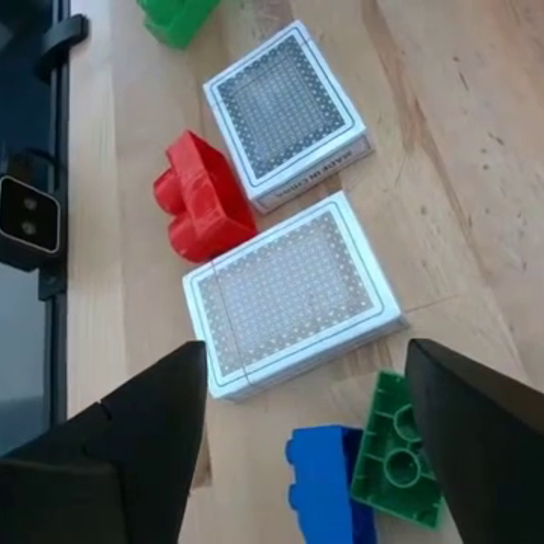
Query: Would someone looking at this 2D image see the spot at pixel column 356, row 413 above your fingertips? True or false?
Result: False.
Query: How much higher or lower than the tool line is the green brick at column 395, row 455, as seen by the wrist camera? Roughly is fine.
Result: In end-effector coordinates, the vertical delta from the gripper's pointing axis to the green brick at column 395, row 455 is 64 millimeters down.
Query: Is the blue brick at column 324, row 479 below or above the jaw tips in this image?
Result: The blue brick at column 324, row 479 appears below the jaw tips in the image.
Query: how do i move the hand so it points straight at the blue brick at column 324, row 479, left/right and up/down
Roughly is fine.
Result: Centering the claw on the blue brick at column 324, row 479 means moving it 13 millimeters right and 72 millimeters down.
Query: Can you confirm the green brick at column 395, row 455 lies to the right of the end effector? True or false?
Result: True.
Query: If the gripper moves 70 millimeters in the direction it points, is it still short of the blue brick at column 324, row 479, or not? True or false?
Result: False.
